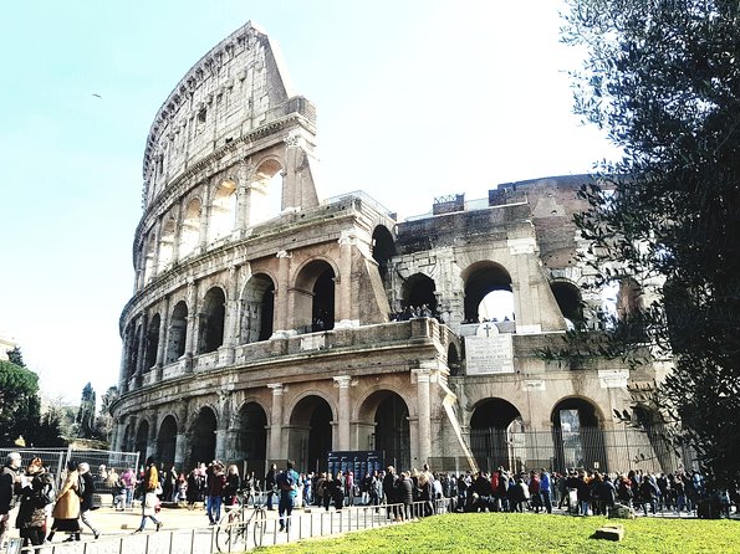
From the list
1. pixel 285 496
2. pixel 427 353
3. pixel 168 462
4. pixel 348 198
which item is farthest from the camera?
pixel 168 462

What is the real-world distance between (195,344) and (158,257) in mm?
7509

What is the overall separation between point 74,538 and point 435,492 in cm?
820

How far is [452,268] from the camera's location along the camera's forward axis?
21450 millimetres

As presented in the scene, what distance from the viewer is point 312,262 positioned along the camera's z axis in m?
21.2

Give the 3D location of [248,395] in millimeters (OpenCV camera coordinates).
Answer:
(-4301, 4196, 20778)

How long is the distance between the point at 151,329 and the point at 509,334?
57.6 ft

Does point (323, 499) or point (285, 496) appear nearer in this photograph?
point (285, 496)

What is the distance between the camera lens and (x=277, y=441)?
63.8ft

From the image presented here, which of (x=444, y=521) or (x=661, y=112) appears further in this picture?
(x=444, y=521)

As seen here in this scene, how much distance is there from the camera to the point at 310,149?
23081mm

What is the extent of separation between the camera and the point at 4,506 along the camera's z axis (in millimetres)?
7222

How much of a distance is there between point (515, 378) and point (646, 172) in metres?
13.2

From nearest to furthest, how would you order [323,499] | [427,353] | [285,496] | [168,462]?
[285,496] < [323,499] < [427,353] < [168,462]

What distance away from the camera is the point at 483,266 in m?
21.7

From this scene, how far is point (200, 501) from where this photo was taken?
61.6ft

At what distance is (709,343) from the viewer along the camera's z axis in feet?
17.4

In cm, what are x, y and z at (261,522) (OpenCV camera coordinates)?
(-156, 354, 847)

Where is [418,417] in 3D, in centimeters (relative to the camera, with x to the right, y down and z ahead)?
(143, 415, 1712)

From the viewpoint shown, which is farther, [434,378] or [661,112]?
[434,378]

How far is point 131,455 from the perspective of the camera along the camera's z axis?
18.8 meters

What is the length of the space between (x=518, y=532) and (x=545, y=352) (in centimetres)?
452

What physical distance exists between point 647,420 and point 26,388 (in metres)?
51.5
